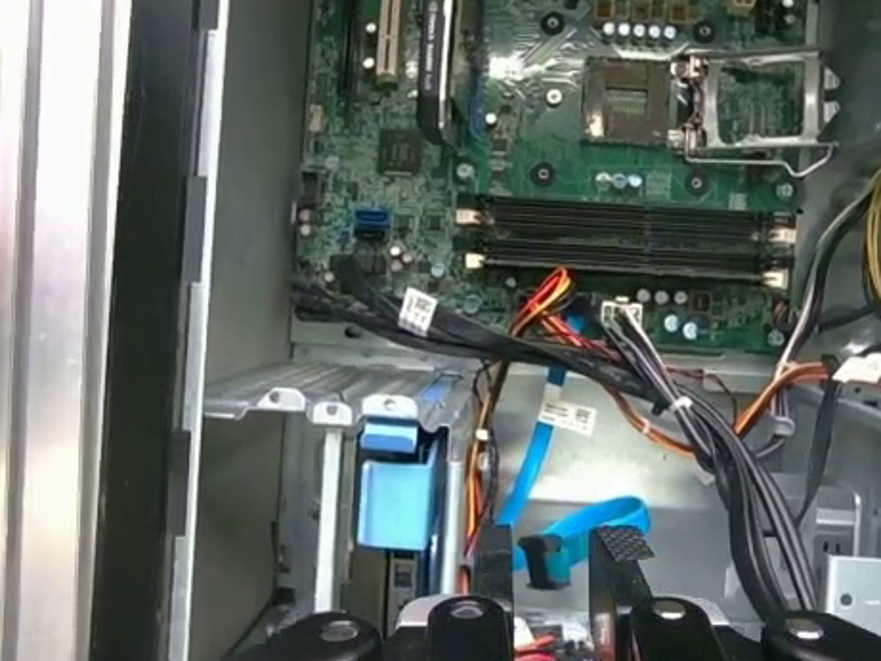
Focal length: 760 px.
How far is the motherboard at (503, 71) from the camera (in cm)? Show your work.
Actual size ≈ 24.3 cm
Endpoints: (309, 53), (812, 102)
Apparent size = √((812 - 309)² + (102 - 53)²) = 505 px
Distance = focal length × actual size / apparent size = 760 × 24.3 / 505 = 36.6 cm
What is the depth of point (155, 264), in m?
0.220
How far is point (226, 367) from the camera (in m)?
0.299
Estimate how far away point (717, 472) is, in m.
0.299
